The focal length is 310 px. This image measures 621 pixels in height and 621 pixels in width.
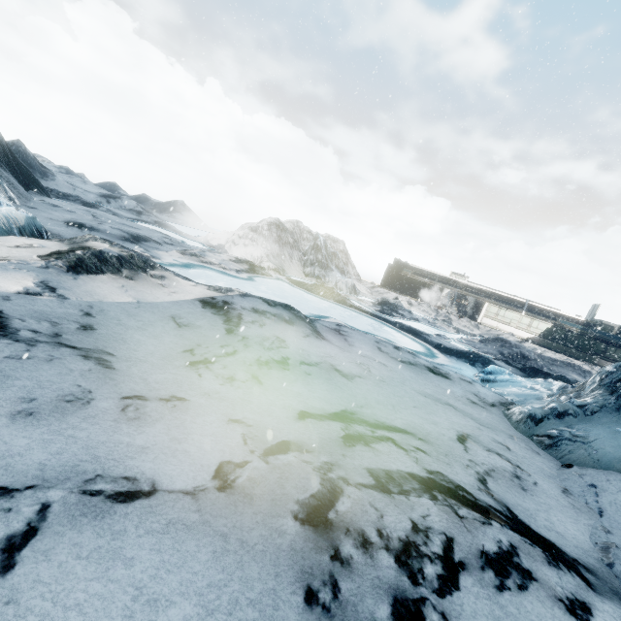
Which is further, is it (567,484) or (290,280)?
(290,280)

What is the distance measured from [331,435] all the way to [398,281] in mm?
41945

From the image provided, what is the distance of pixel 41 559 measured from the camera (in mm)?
2637

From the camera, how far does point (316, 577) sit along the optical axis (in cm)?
312

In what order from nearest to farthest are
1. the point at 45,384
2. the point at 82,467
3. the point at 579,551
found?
the point at 82,467 → the point at 45,384 → the point at 579,551

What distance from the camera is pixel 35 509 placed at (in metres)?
2.95

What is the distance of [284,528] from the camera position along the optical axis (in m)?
3.56

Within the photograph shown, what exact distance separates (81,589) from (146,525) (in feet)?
2.19

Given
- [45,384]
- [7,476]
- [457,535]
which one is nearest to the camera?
[7,476]

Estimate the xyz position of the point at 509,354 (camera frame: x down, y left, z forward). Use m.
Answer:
(3.37, -15.23, 23.72)

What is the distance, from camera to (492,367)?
15.5 metres

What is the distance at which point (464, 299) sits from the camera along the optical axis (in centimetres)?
4838

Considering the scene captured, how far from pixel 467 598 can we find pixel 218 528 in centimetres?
272

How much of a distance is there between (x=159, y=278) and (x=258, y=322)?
424cm

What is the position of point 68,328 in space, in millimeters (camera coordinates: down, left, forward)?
(379, 5111, 6555)

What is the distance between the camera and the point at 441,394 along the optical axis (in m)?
10.9

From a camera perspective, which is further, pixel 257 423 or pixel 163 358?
pixel 163 358

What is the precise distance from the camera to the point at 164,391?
555cm

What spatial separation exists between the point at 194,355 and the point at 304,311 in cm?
1109

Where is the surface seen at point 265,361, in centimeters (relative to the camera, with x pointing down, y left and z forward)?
(135, 120, 823)

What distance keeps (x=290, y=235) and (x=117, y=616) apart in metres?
36.7

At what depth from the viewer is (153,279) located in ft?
37.2

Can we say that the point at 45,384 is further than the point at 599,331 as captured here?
No
